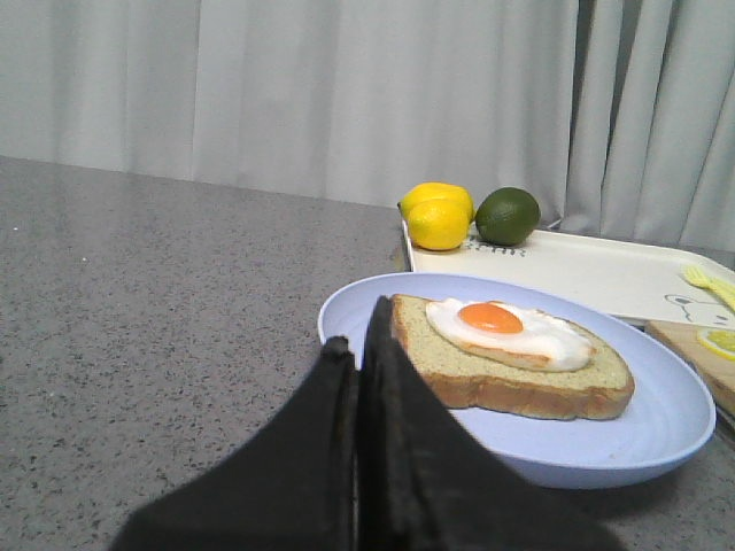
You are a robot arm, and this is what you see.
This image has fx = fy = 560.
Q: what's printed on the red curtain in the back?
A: curtain is white/grey, not red
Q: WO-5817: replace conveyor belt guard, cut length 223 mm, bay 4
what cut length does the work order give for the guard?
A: The cut length is 223 mm.
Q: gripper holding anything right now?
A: No, it doesn't look like it's holding anything.
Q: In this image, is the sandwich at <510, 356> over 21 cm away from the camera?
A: yes
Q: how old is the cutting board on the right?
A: Can't tell its age from a photo.
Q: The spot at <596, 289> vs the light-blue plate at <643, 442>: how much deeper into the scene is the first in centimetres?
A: 25.6 cm
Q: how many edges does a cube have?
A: A cube has 12 edges.
